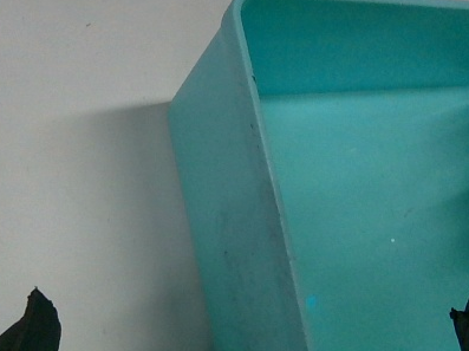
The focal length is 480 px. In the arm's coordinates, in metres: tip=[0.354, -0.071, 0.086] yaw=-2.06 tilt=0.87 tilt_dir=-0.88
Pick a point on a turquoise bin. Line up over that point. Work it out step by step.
Turquoise bin: at (367, 181)
Spot straight below the gripper: (116, 329)
Error right in the image ≈ 0.168 m
Error up in the image ≈ 0.094 m
Image right, in the arm's axes = (cos(yaw), sin(yaw)) = (cos(-2.06), sin(-2.06)) = (-0.470, -0.883)
Image up, in the arm's axes = (-sin(yaw), cos(yaw)) = (0.883, -0.470)
Move = error right × image right + error up × image up = 0.168 × (-0.470, -0.883) + 0.094 × (0.883, -0.470) = (0.004, -0.193) m
Target = tip + move = (0.354, -0.071) + (0.004, -0.193) = (0.358, -0.264) m
Distance to move = √(0.004² + (-0.193)²) = 0.193 m
Already lined up (within 0.02 m)? 0.193 ≥ 0.02, so no
